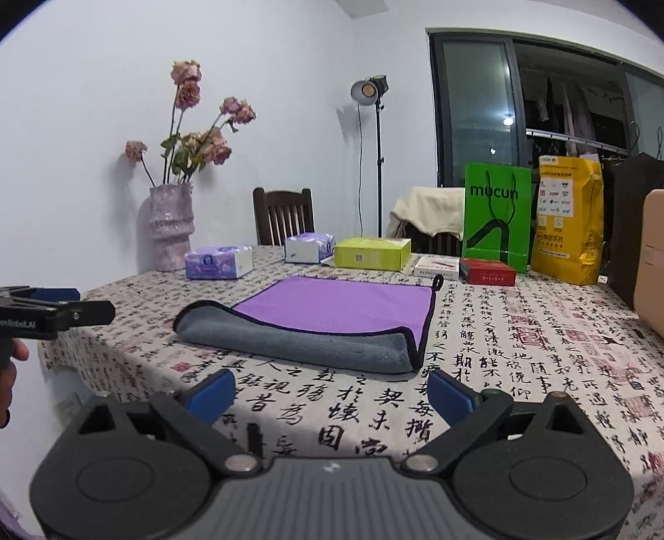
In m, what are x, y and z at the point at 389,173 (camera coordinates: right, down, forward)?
(0.397, -0.888, 2.030)

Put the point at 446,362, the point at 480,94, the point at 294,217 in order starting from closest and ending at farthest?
the point at 446,362, the point at 294,217, the point at 480,94

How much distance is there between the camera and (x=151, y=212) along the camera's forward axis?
0.724 meters

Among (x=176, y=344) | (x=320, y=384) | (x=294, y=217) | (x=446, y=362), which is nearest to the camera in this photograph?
(x=320, y=384)

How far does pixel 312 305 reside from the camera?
18.52 inches

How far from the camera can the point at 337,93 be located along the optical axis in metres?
1.749

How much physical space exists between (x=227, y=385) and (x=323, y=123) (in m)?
1.876

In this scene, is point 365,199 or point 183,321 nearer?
point 183,321

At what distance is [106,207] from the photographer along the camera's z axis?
2.095 ft

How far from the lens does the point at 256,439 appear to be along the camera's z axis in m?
0.236

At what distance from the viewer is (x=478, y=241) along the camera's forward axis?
2.343ft

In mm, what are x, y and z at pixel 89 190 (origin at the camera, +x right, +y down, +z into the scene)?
(-639, -285, 578)

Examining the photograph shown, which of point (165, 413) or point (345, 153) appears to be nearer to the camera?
point (165, 413)

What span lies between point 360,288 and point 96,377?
50.3 centimetres

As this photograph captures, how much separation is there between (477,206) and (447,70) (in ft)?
6.344

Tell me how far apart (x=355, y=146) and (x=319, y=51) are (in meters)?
0.754

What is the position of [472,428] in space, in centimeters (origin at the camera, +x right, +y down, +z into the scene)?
(3.5, 3.2, 6.7)

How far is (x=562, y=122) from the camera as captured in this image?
2.211 m

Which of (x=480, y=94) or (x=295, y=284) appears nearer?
(x=295, y=284)

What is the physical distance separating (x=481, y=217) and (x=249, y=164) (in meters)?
0.930

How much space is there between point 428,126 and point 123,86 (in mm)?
1944

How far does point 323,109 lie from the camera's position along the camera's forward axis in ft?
5.358

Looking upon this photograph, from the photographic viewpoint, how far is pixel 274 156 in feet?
4.291
